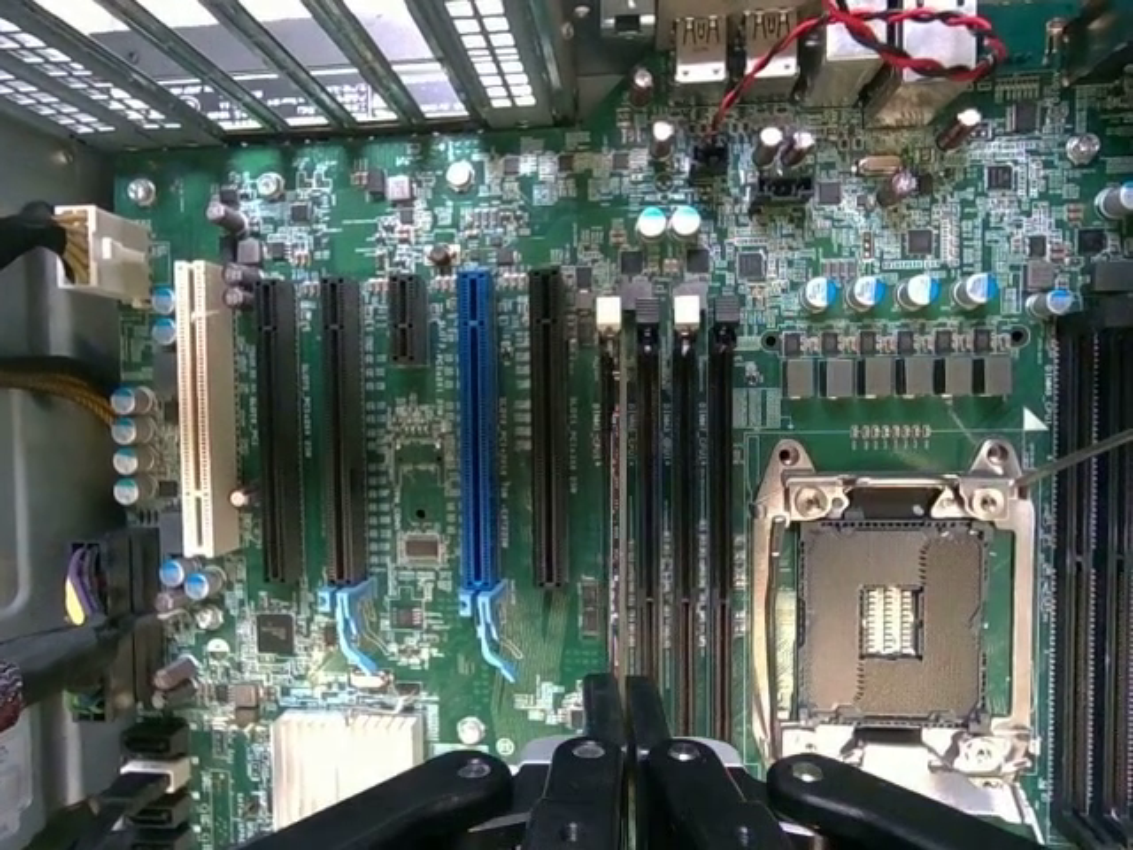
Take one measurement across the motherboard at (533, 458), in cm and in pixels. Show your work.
Real size ≈ 26.8 cm
Edge pixels: (122, 462), (1052, 455)
Apparent size = √((1052 - 122)² + (462 - 455)²) = 930 px
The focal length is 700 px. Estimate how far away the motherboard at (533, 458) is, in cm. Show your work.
Distance from the camera = focal length · real size / apparent size = 700 · 26.8 / 930 = 20.2 cm
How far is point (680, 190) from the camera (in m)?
0.198
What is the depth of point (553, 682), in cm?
20.7
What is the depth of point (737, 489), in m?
0.200
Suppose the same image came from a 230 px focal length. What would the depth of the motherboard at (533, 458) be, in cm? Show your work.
Distance from the camera = focal length · real size / apparent size = 230 · 26.8 / 930 = 6.6 cm
